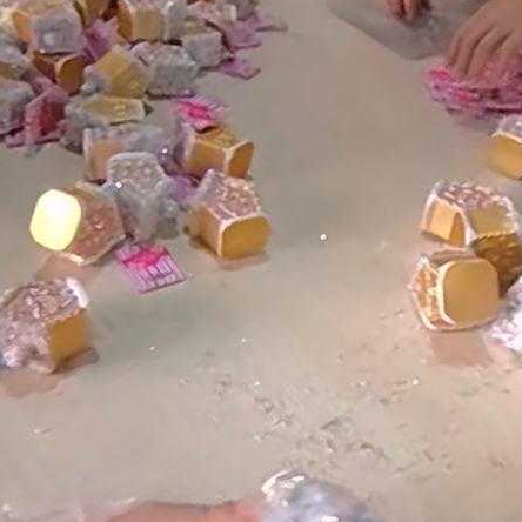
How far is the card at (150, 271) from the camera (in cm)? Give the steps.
Endpoints: (128, 243), (159, 289)
Real size ≈ 5.2 cm
Size in pixels = √((159 - 128)² + (289 - 243)²) = 55 px
Focal length ≈ 730 px
Distance = focal length × real size / size in pixels = 730 × 5.2 / 55 = 69.0 cm
